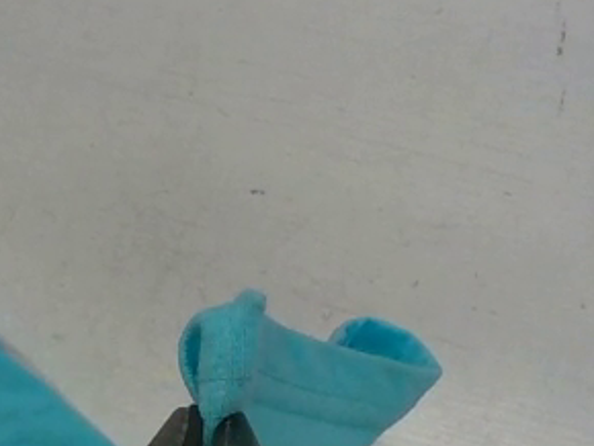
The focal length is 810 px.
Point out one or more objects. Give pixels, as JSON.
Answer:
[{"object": "pinched hem", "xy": [295, 373]}]

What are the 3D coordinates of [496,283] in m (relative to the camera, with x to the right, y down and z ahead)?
(0.100, 0.031, 0.410)

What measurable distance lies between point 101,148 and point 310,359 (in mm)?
298

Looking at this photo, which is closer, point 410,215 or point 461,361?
point 461,361

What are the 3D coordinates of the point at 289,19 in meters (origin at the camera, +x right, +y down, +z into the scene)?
(-0.005, -0.113, 0.474)

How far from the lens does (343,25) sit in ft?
1.546

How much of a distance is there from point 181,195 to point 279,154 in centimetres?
5.7

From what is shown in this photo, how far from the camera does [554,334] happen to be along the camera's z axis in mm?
398

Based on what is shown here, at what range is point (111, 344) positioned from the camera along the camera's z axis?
0.405 m

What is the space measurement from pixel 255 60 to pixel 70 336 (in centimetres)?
18.5

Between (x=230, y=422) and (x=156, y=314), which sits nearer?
(x=230, y=422)

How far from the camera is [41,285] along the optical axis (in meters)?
0.419

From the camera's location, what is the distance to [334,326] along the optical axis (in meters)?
0.405

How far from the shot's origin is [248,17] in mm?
476

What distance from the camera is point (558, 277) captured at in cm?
41.0

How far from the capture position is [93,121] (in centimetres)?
45.5

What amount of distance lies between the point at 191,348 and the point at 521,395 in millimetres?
283
